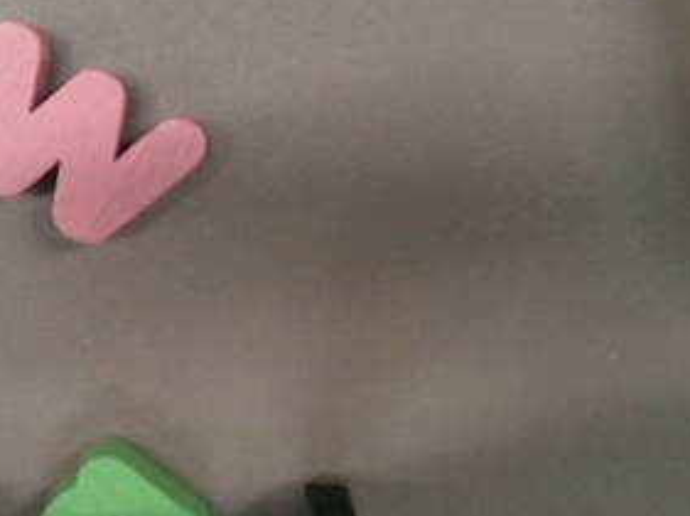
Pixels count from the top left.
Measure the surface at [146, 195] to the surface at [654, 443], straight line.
The direct distance between the surface at [146, 195] and the surface at [654, 443] works out to 3.7 inches.
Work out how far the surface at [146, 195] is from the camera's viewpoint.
The camera sees the surface at [146, 195] at a depth of 5.5 inches.
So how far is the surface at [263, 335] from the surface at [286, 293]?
The surface at [263, 335] and the surface at [286, 293] are 0.3 inches apart.
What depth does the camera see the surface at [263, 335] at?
From where the picture was taken, the surface at [263, 335] is about 6.0 inches away.
